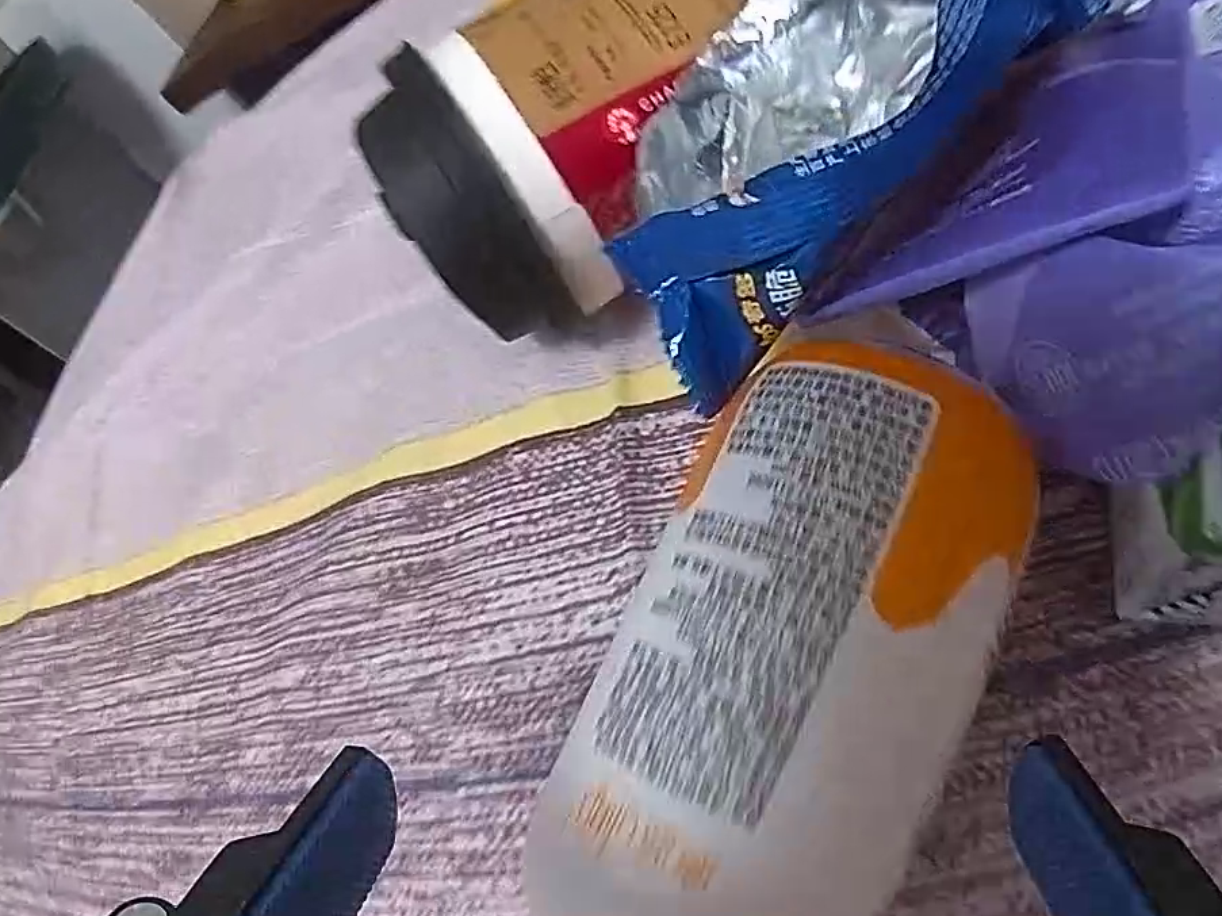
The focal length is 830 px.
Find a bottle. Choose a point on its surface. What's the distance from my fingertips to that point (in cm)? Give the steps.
Where the fingertips would meet: pixel (701, 737), depth ≈ 13.1 cm
Bottle: pixel (782, 683), depth ≈ 11.0 cm
Ahead = object depth - fingertip depth = 11.0 - 13.1 = -2.1 cm
Right of the fingertips ≈ 1.1 cm
Down from the fingertips ≈ -1.3 cm
Distance = sqrt(ahead^2 + right^2 + down^2) = sqrt((-2.1)^2 + 1.1^2 + (-1.3)^2) = 2.7 cm
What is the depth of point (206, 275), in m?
0.302
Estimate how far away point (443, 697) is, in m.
0.195
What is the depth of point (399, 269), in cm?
25.4
